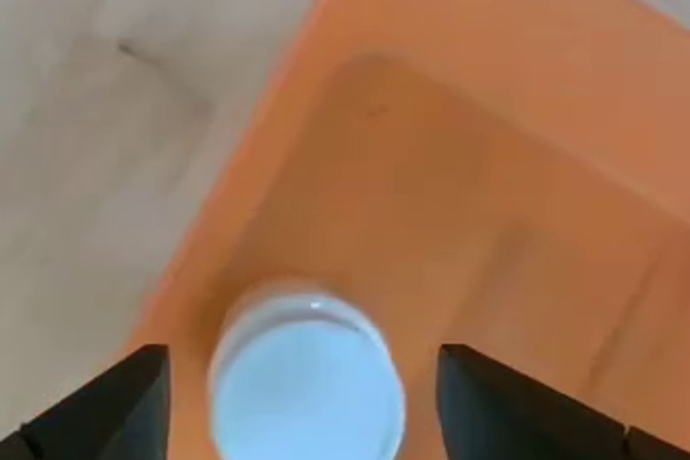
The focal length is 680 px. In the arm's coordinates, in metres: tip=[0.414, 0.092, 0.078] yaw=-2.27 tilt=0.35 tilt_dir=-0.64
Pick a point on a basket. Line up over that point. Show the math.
Basket: at (570, 208)
Spot straight below the gripper: (315, 370)
Error right in the picture ≈ 0.078 m
Error up in the picture ≈ 0.036 m
Picture right, in the arm's axes = (cos(yaw), sin(yaw)) = (cos(-2.27), sin(-2.27)) = (-0.644, -0.765)
Picture up, in the arm's axes = (-sin(yaw), cos(yaw)) = (0.765, -0.644)
Move = error right × picture right + error up × picture up = 0.078 × (-0.644, -0.765) + 0.036 × (0.765, -0.644) = (-0.023, -0.083) m
Goal = tip + move = (0.414, 0.092) + (-0.023, -0.083) = (0.391, 0.009) m
Distance to move = √((-0.023)² + (-0.083)²) = 0.086 m
Already lined up (within 0.02 m)? 0.086 ≥ 0.02, so no
